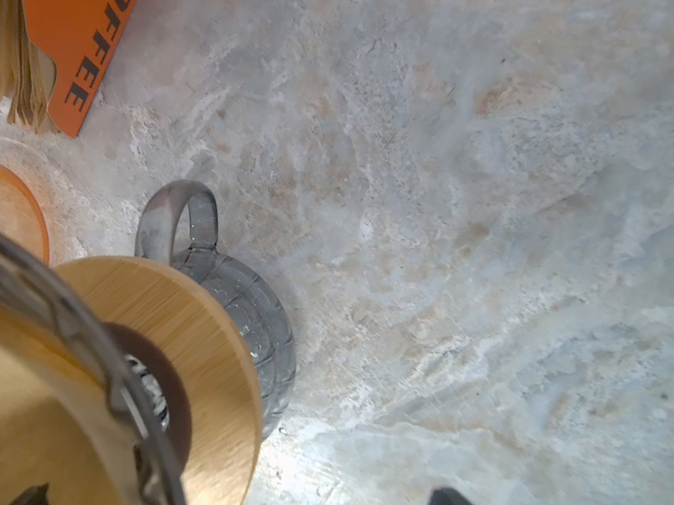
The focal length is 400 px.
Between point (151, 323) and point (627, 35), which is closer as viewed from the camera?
point (151, 323)

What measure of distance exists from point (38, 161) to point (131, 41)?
0.091m

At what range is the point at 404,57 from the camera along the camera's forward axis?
22.4 cm

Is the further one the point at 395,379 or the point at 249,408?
the point at 395,379

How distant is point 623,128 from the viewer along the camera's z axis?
22.6 centimetres

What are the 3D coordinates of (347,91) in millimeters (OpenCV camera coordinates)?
(3, -79, 224)

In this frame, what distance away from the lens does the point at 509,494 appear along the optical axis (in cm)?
22.6

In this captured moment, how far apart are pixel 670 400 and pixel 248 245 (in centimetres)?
21.5

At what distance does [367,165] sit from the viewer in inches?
8.82

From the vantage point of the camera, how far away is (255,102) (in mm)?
223

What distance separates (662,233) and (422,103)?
0.123 metres

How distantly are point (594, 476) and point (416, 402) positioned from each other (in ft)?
0.289

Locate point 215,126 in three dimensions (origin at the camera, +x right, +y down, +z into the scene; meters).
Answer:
(-0.071, -0.067, 0.222)

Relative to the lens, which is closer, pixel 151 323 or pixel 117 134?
pixel 151 323

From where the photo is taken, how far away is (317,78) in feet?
0.732

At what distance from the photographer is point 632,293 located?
0.227m

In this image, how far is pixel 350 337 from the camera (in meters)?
0.224

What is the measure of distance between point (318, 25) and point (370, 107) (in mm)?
50

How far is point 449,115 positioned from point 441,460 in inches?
6.64

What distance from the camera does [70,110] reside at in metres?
0.199

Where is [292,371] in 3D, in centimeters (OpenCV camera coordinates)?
(-2.5, 5.9, 20.6)
